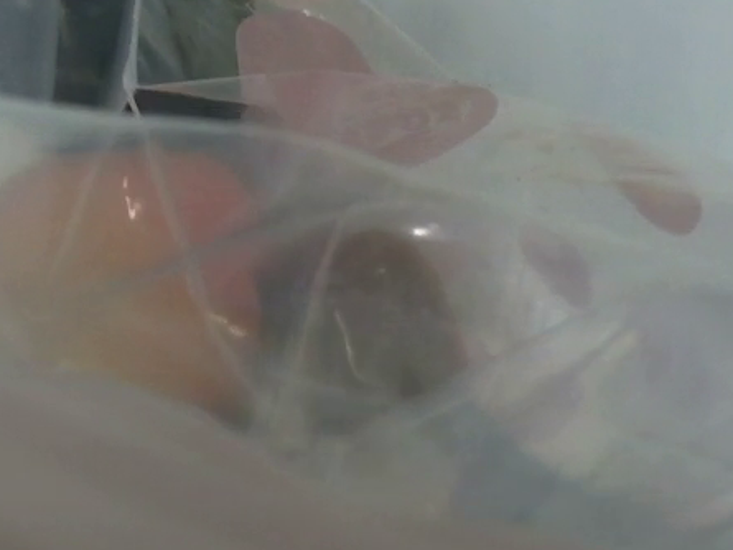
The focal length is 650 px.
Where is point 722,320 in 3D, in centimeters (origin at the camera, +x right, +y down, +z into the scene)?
(10.5, 1.3, 18.8)

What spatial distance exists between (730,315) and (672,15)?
0.287 feet

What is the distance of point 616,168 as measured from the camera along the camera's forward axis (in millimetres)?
183

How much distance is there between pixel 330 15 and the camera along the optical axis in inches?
6.97

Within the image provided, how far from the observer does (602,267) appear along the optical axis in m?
0.188

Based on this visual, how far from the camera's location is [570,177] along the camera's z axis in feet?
0.605

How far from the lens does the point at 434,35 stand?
0.614ft

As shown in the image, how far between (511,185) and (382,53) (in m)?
0.050

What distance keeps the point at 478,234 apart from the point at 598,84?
5.6 centimetres

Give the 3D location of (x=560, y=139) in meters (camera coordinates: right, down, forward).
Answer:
(0.054, -0.038, 0.183)

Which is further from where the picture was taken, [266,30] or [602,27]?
[602,27]

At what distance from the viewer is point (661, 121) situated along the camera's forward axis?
7.46 inches

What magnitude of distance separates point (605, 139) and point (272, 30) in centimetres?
9.6

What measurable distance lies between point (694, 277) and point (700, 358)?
0.025m

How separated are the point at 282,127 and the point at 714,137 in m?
0.125

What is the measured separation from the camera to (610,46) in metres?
0.188

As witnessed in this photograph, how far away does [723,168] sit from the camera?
0.613 ft

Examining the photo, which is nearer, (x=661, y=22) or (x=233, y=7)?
(x=233, y=7)

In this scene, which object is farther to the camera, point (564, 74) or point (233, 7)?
point (564, 74)

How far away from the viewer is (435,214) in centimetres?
18.1

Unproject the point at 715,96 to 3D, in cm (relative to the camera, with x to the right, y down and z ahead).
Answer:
(10.1, -5.1, 18.8)
